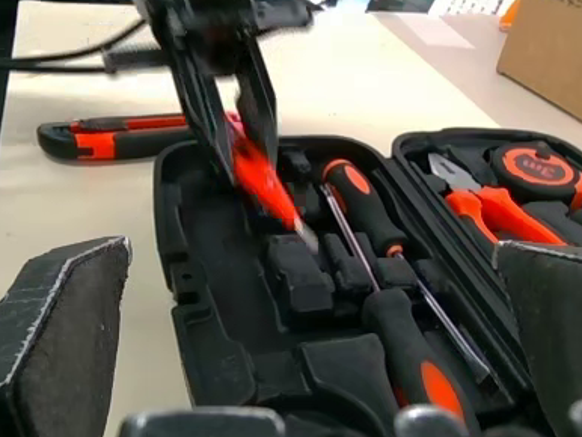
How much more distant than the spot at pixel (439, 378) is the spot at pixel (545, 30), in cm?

31.9 centimeters.

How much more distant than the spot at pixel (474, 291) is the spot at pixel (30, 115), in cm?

14.1 centimeters.

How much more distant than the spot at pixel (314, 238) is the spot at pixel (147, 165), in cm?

7.8 centimeters.

